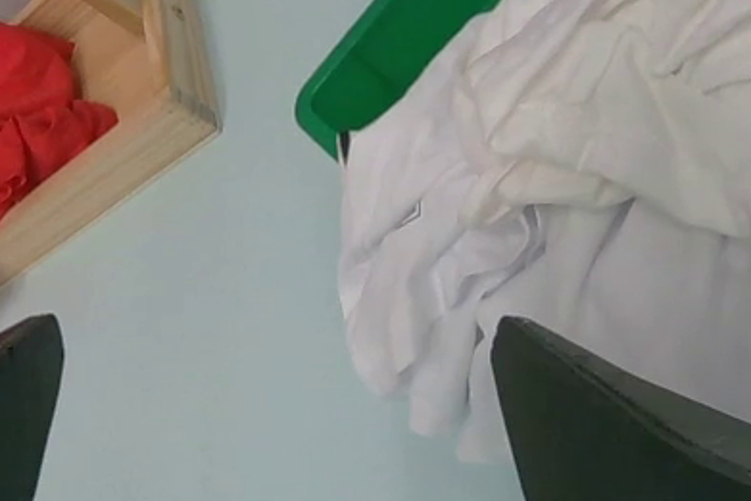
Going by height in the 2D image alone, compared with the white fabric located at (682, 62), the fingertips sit lower.
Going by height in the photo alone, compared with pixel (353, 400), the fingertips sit higher.
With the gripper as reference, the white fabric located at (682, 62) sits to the right.
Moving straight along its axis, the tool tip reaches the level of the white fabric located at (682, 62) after 0.099 m.
